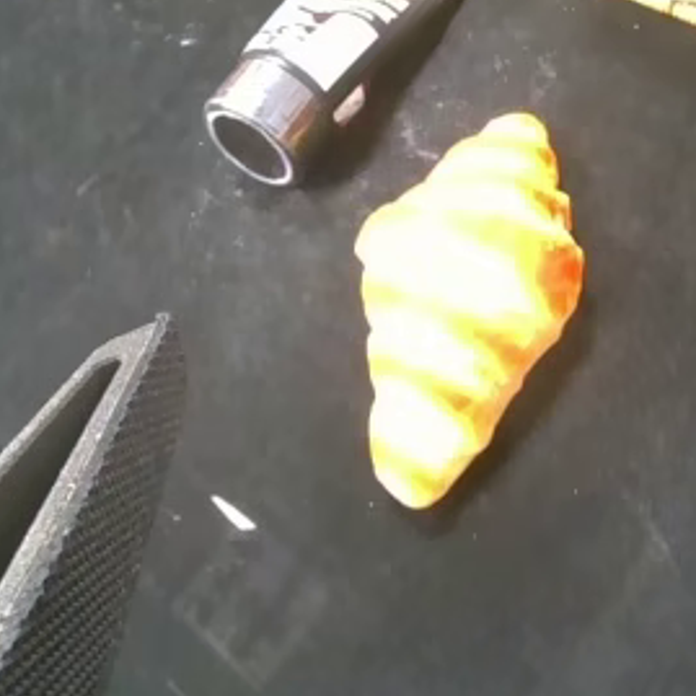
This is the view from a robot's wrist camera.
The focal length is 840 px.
### Any idea how wide the croissant at (x=472, y=296) is?
3.1 inches

### How long would the croissant at (x=472, y=296) be if I held it up to a ruler?
4.6 inches

### Is the tube at (x=329, y=50) nearer the camera than the croissant at (x=472, y=296), or is it the reverse?
The croissant

